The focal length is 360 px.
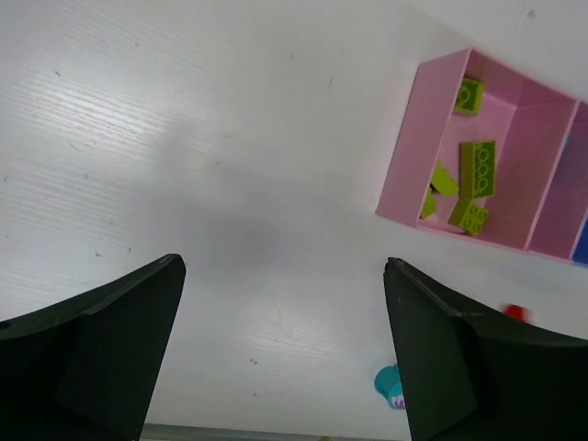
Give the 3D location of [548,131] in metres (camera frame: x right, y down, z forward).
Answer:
(0.271, -0.098, 0.380)

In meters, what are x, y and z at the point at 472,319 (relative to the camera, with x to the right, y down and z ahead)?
(0.041, 0.022, 0.082)

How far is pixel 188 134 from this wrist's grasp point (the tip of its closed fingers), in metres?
0.213

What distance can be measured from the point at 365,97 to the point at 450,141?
0.382 ft

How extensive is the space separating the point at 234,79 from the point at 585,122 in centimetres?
40.4

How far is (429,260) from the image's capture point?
0.431 metres

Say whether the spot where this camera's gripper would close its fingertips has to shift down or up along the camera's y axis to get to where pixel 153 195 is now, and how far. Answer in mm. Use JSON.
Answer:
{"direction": "up", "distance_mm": 42}

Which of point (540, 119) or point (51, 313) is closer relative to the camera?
point (51, 313)

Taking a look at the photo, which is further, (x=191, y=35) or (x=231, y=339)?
(x=231, y=339)

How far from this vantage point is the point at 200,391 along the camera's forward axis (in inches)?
14.70

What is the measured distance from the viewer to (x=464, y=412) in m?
0.076

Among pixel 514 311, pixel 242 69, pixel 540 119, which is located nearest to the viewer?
pixel 242 69

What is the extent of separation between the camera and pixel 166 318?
0.131m

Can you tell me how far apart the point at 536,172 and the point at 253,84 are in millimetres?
312

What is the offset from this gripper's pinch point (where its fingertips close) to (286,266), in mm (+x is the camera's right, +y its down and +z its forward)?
(-2, 28, 225)

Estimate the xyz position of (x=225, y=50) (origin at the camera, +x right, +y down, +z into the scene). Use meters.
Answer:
(-0.060, -0.151, 0.314)

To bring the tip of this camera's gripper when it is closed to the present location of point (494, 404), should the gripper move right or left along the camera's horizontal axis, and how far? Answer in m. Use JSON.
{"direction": "right", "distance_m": 0.043}

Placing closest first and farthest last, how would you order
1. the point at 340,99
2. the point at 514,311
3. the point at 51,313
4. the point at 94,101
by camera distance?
the point at 51,313, the point at 94,101, the point at 340,99, the point at 514,311

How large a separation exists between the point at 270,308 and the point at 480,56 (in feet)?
1.019

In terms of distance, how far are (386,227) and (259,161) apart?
0.161m

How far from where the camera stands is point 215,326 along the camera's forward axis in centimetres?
36.4

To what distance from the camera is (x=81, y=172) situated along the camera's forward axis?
298mm

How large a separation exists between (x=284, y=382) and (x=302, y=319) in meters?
0.077

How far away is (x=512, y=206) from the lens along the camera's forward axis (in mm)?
403

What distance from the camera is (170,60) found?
30.2cm

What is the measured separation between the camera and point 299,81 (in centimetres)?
34.0

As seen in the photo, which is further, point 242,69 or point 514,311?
point 514,311
